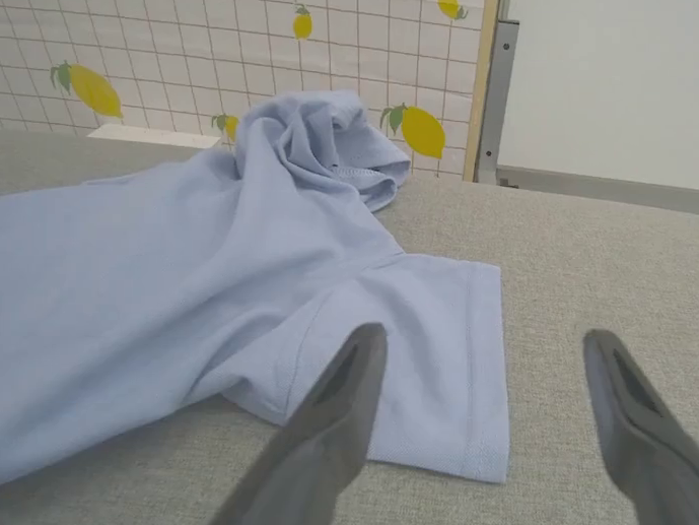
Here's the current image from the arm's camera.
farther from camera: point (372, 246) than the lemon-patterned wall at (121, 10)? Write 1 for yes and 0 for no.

0

